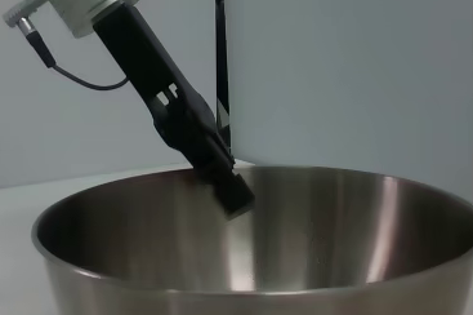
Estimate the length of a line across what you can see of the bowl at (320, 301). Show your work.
Real span ≈ 17.5 cm
Edges: (53, 289), (468, 289)
Apparent span = 468 − 53 = 415 px
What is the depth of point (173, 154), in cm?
99.4
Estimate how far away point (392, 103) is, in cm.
75.6
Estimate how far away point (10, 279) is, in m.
0.58
